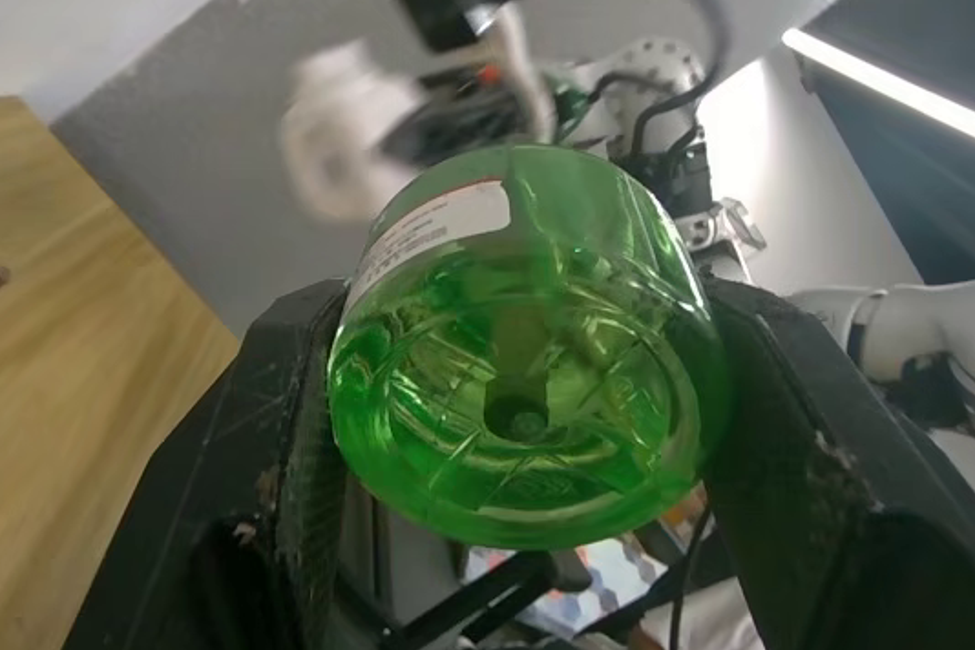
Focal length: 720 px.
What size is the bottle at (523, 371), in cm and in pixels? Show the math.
Physical size: about 4.9 cm
Edges: (476, 152), (561, 547)
Size in pixels = sqrt((561 - 476)^2 + (547 - 152)^2) = 404 px
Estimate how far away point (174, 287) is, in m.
0.54
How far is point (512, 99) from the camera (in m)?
0.31
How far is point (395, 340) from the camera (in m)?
0.07
